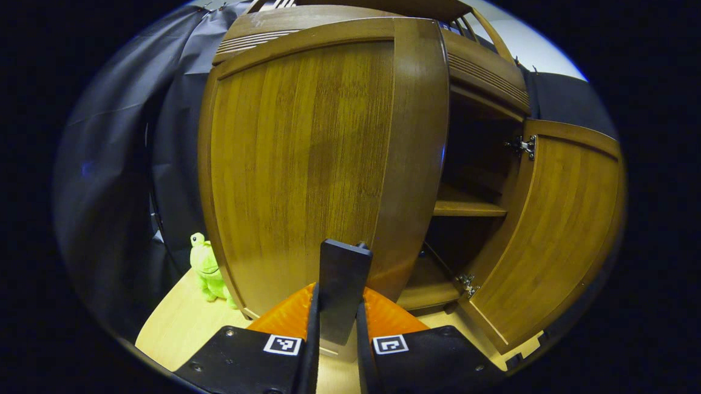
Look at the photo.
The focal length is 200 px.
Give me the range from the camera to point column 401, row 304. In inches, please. 14.5
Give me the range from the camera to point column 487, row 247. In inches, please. 13.5
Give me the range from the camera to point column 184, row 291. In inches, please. 13.6
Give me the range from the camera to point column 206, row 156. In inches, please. 6.9
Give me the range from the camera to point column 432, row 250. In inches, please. 23.3
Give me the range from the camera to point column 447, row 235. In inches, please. 21.0
